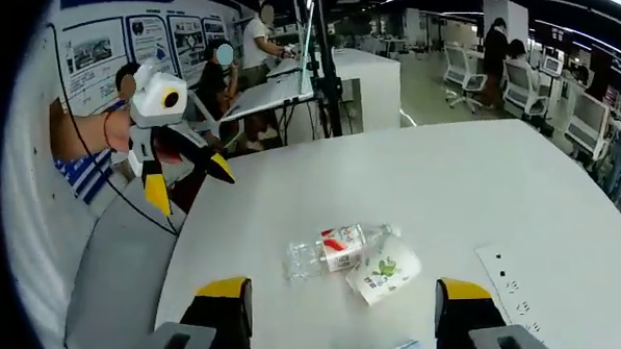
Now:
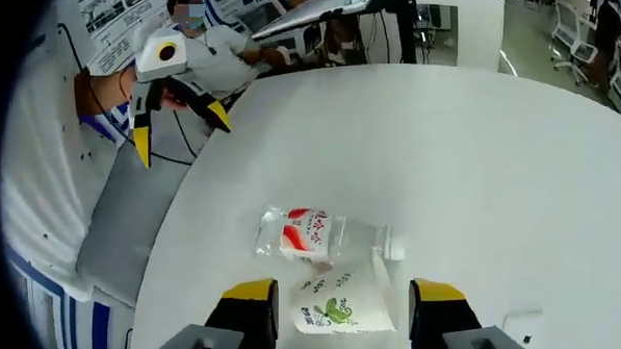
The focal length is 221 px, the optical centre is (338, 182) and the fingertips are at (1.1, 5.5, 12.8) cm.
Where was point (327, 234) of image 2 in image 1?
[355, 235]
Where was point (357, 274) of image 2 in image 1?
[387, 242]
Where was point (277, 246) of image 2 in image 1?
[318, 260]
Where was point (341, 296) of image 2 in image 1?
[385, 256]
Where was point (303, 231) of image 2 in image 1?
[338, 239]
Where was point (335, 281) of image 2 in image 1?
[376, 252]
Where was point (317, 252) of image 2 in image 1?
[353, 248]
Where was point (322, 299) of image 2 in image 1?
[375, 265]
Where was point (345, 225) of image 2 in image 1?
[362, 229]
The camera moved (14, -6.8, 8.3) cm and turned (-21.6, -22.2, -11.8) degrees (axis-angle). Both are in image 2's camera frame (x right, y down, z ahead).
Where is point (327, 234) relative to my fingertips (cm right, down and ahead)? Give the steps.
Match in image 1: (355, 235)
Lens distortion: small
Corrected for the turn = (355, 235) rotated by (21.6, 22.2, 11.8) degrees = (444, 163)
Shift in x = 444 - 327 = 117 px
Pixels from centre = 444 - 338 = 106 px
Depth = (focal length × move right - pixels from centre × move ahead) / shift = (221 × 14 - 106 × 8.3) / 117 = (3094 - 879.8) / 117 = 2214.2 / 117 = 18.9 cm
Right of the camera ≈ -1.0 cm
Down from the camera ≈ 4.6 cm
Offset = (right, down, depth) - fingertips = (-1.0, 4.6, 18.9) - (1.1, 5.5, 12.8) = (-2.1, -0.9, 6.1) cm
Would closing now pinch that exact spot? no
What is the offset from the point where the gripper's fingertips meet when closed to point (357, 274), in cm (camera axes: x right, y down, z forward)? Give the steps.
Match in image 1: (387, 242)
Lens distortion: small
Corrected for the turn = (387, 242) rotated by (21.6, 22.2, 11.8) degrees = (480, 179)
Shift in x = 480 - 357 = 123 px
Pixels from centre = 480 - 338 = 142 px
Depth = (focal length × move right - pixels from centre × move ahead) / shift = (221 × 14 - 142 × 8.3) / 123 = (3094 - 1178.6) / 123 = 1915.4 / 123 = 15.6 cm
Right of the camera ≈ 1.4 cm
Down from the camera ≈ 6.9 cm
Offset = (right, down, depth) - fingertips = (1.4, 6.9, 15.6) - (1.1, 5.5, 12.8) = (0.3, 1.4, 2.8) cm
Would closing now pinch that exact spot? no
